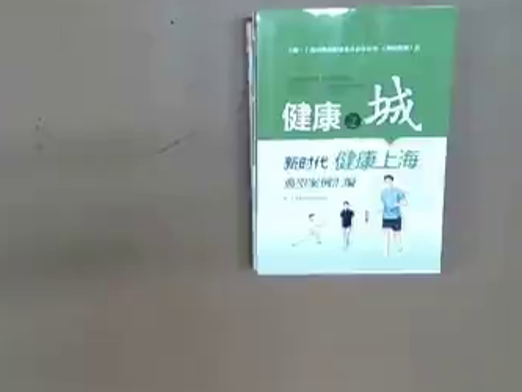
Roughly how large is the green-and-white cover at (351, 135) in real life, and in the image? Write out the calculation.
Physical span: about 23.9 cm
Edge pixels: (351, 8), (351, 273)
Span in pixels = 273 - 8 = 265 px
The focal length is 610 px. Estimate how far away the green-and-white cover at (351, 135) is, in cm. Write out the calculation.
Distance = focal length * physical span / span in pixels = 610 * 23.9 / 265 = 55.0 cm
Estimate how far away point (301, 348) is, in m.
0.632
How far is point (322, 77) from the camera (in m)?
0.533
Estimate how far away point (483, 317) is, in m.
0.625
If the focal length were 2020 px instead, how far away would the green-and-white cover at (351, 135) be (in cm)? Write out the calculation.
Distance = focal length * physical span / span in pixels = 2020 * 23.9 / 265 = 182.2 cm
